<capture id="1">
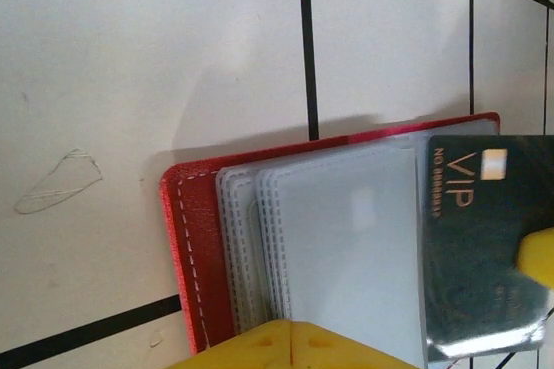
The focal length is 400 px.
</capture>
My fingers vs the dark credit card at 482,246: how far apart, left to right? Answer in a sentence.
Measured left/right from the fingertips, the dark credit card at 482,246 sits 2.9in to the right.
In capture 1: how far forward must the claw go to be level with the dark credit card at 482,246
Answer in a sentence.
The approach depth from the fingertips to the dark credit card at 482,246 is about 2.1in.
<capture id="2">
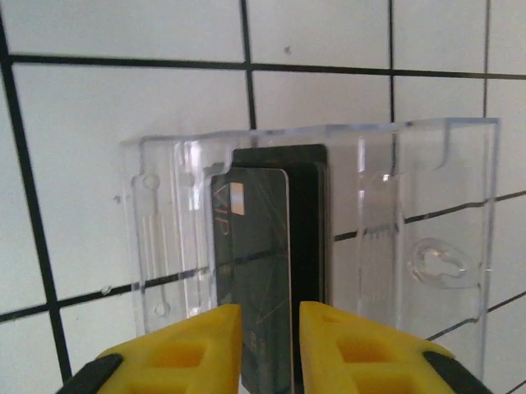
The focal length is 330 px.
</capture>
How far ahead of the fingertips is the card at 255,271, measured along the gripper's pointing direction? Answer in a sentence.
The card at 255,271 lies ahead of the gripper tips, along the gripper axis, by 0.8in.
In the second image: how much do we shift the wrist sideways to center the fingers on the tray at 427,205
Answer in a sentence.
Compared with the fingertips, the tray at 427,205 sits off to the side by 4.6in to the right.
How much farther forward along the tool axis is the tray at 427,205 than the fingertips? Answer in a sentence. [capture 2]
Counting only the direction the gripper points, the tray at 427,205 is ahead of the jaw tips by 5.5in.
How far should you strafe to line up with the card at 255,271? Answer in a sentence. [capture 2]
The arm's lateral step to align the jaws with the card at 255,271 is 0.2in to the left.
